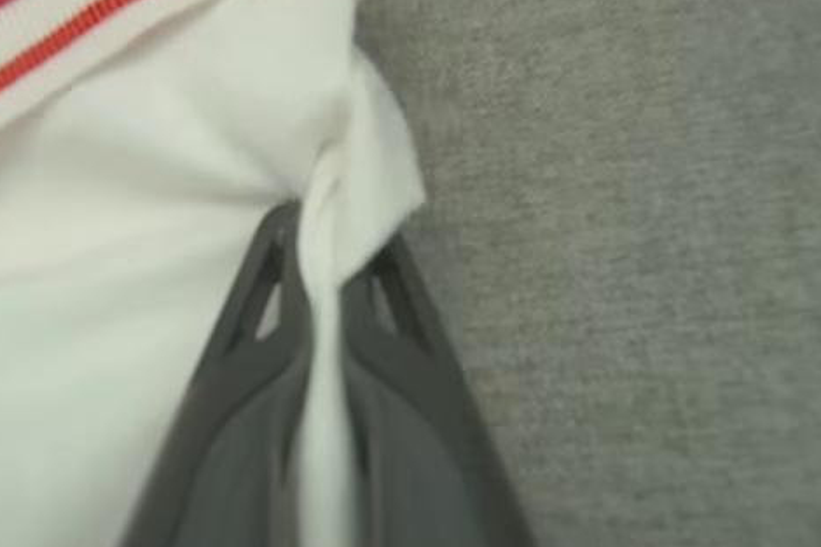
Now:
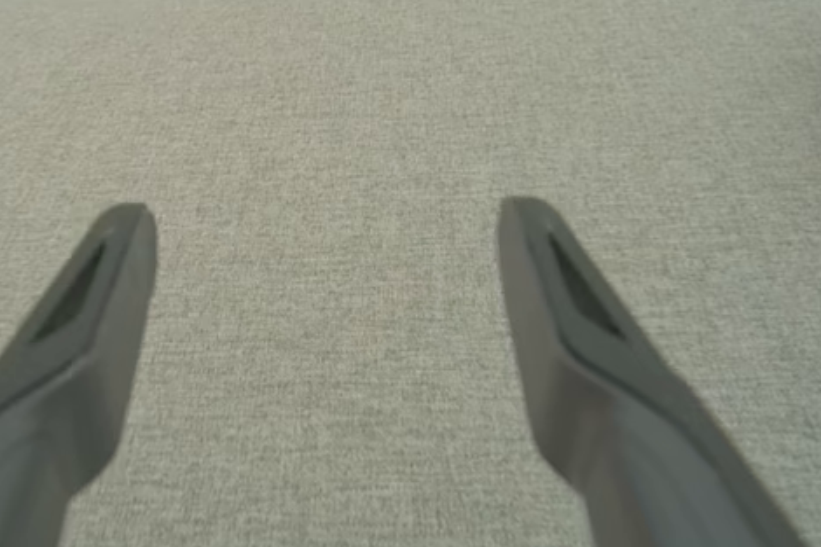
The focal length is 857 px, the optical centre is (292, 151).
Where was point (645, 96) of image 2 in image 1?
out of view
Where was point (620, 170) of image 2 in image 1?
out of view
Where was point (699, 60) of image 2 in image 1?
out of view
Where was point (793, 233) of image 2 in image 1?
out of view
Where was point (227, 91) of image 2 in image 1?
out of view
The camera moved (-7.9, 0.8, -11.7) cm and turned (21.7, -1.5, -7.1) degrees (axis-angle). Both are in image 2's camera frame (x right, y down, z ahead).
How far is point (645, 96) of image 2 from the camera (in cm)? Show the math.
In image 1: out of view, so can't triangulate
Depth by eye ≈ 30.1 cm
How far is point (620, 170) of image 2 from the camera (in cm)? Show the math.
In image 1: out of view, so can't triangulate
Depth by eye ≈ 27.0 cm
